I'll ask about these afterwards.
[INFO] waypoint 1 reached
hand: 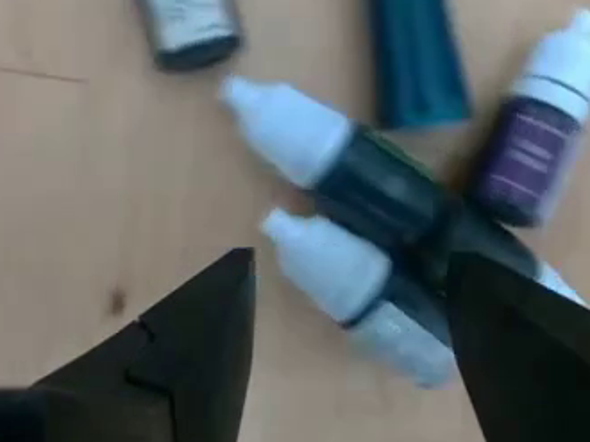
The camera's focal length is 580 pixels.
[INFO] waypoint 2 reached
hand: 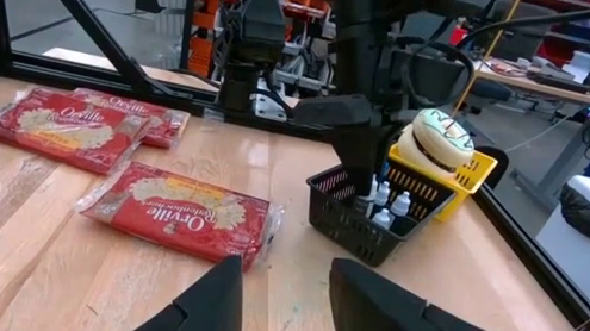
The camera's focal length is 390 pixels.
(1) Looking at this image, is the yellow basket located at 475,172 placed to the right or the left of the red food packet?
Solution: right
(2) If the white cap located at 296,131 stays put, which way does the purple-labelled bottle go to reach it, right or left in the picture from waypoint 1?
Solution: left
